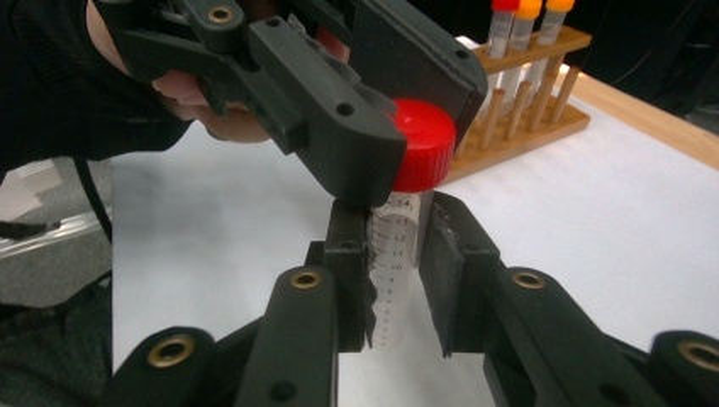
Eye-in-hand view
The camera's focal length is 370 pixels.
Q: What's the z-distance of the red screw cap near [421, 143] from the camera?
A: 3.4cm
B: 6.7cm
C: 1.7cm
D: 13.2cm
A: B: 6.7cm
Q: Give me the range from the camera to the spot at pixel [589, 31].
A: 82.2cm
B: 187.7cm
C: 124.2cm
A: C: 124.2cm
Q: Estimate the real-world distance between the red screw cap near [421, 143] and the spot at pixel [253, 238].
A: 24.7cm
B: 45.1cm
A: A: 24.7cm
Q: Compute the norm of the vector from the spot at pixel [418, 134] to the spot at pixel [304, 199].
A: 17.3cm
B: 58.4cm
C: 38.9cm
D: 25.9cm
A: D: 25.9cm
